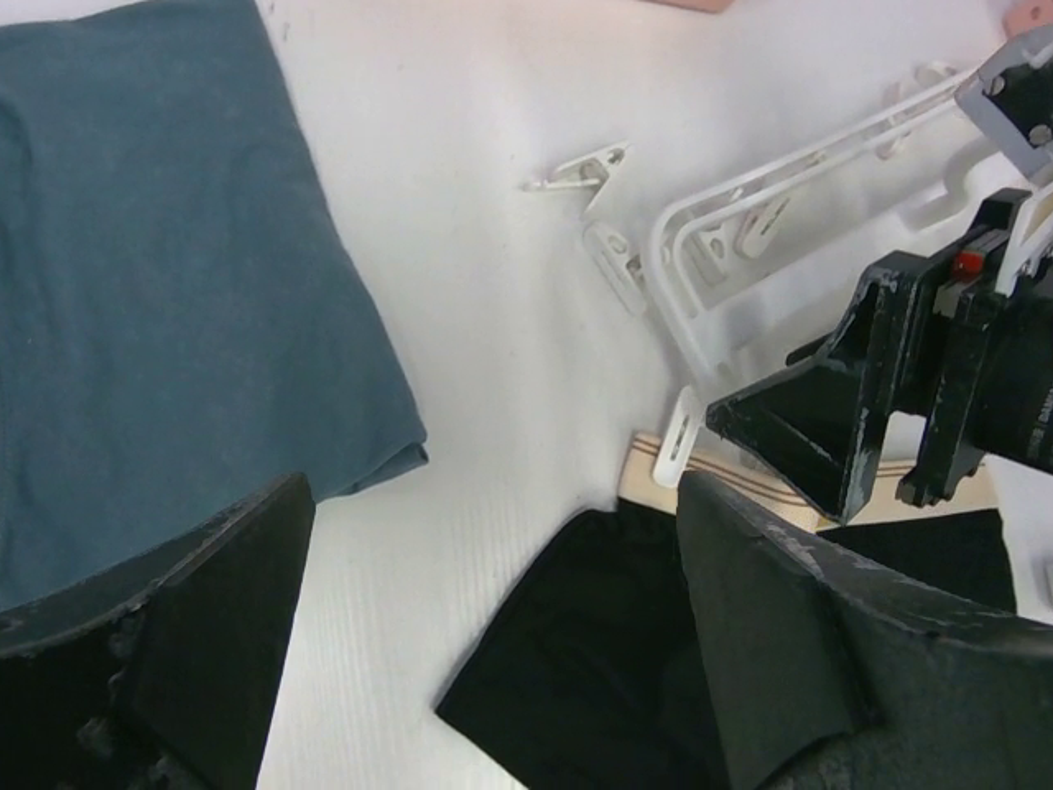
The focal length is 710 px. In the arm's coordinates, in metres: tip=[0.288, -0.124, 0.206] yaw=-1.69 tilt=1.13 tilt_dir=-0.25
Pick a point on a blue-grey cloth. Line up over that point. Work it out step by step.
Blue-grey cloth: pixel (101, 333)
Where the gripper would land: (388, 527)
Gap right in the image ≈ -0.121 m
Gap up in the image ≈ 0.075 m
Image right, in the arm's axes = (cos(yaw), sin(yaw)) = (cos(-1.69), sin(-1.69)) = (-0.119, -0.993)
Image up, in the arm's axes = (-sin(yaw), cos(yaw)) = (0.993, -0.119)
Move = gap right * image right + gap up * image up = -0.121 * (-0.119, -0.993) + 0.075 * (0.993, -0.119) = (0.089, 0.111) m
New position = tip + move = (0.288, -0.124) + (0.089, 0.111) = (0.377, -0.013) m
Distance to move = sqrt(0.089^2 + 0.111^2) = 0.142 m
Lined up to begin with (within 0.02 m)? 0.142 >= 0.02, so no
